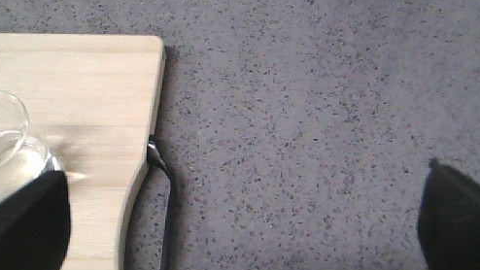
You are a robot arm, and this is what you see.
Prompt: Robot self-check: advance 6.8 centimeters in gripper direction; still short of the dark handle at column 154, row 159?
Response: yep

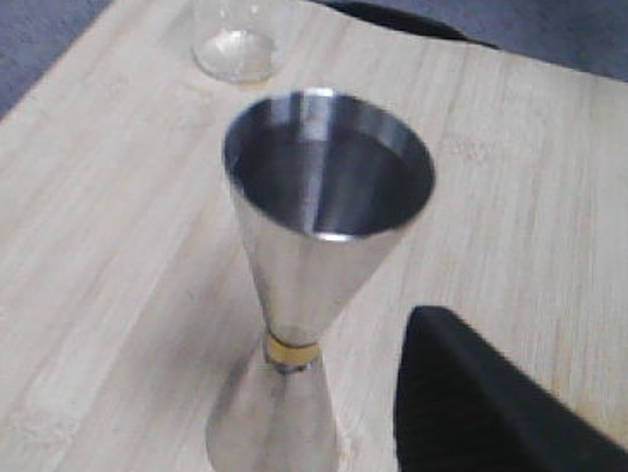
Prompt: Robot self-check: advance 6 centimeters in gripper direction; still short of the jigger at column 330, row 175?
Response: yep

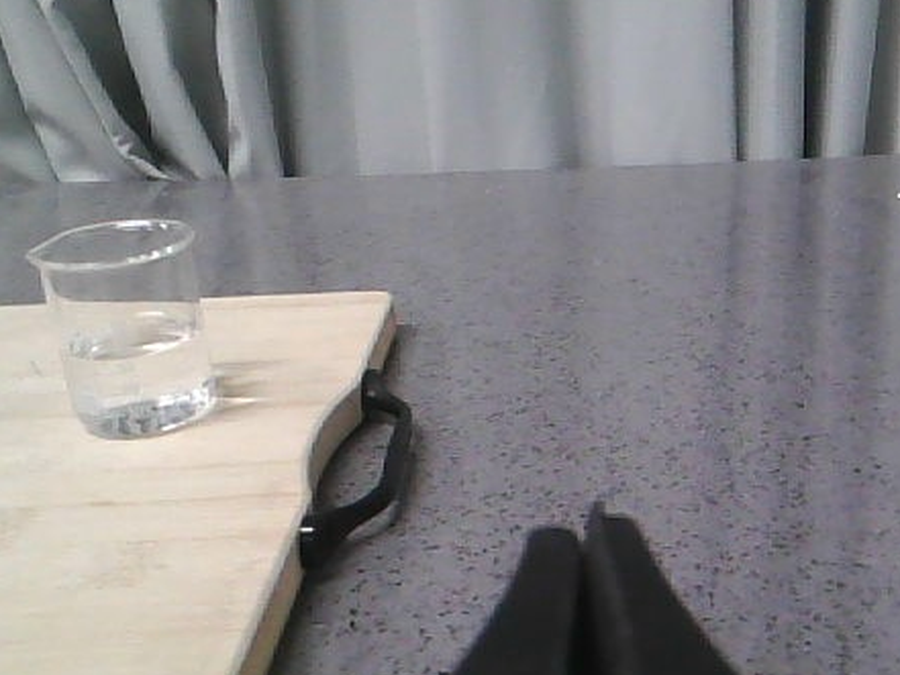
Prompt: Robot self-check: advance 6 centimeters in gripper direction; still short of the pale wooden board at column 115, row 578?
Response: yep

